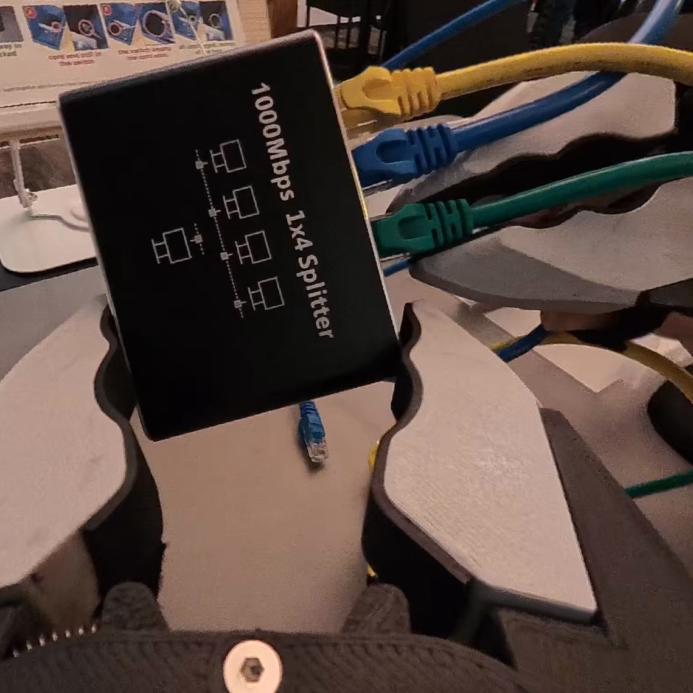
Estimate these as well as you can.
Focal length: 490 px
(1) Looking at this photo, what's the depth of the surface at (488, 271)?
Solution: around 0.130 meters
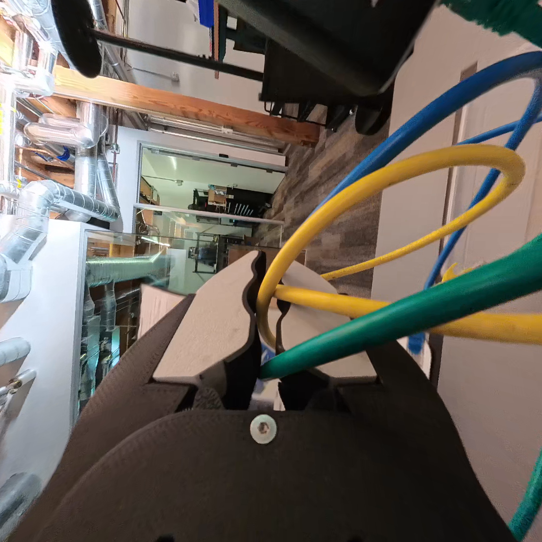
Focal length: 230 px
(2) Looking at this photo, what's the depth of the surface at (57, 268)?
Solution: around 2.215 meters
